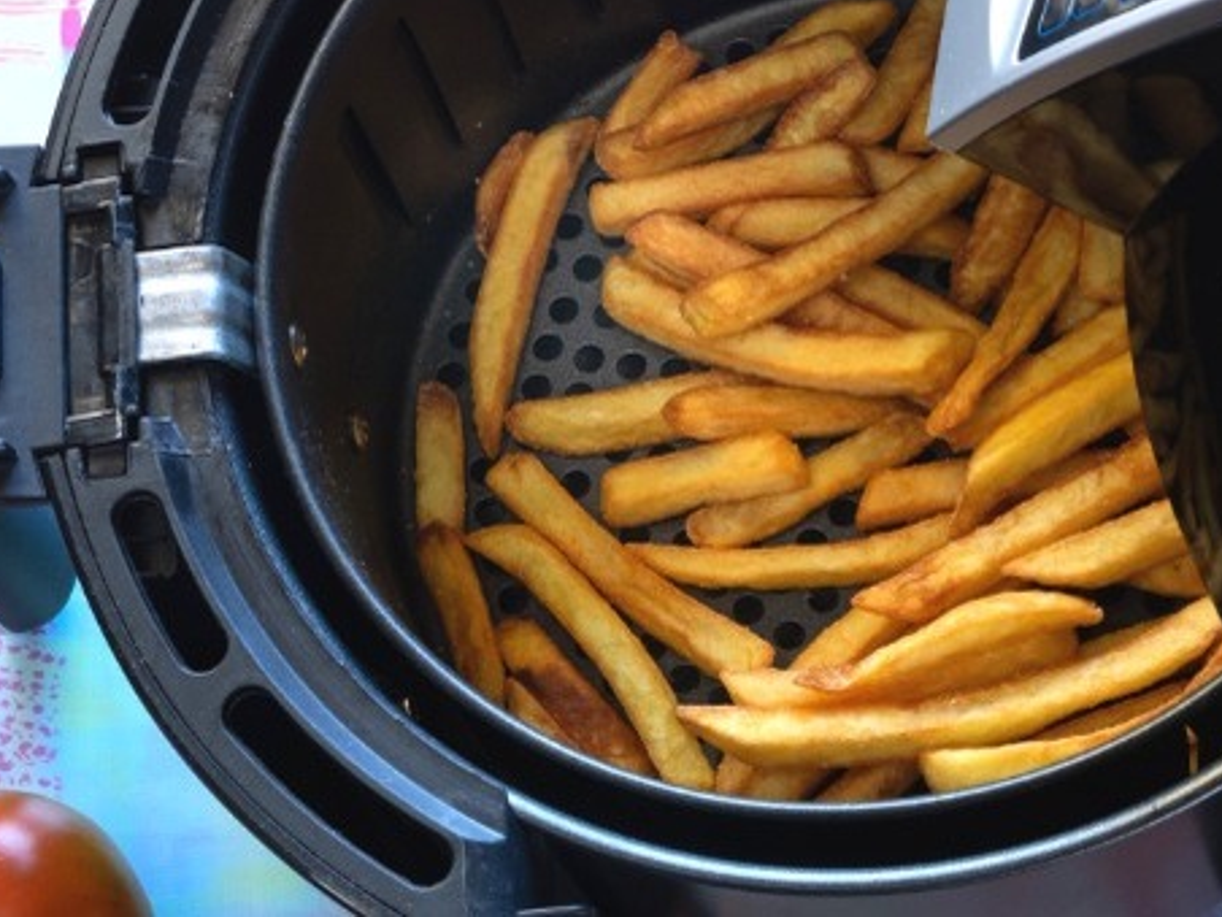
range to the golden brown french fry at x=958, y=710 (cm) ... 62.0
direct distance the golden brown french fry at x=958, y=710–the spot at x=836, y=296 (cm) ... 11.0
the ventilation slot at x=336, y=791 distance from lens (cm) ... 59.5
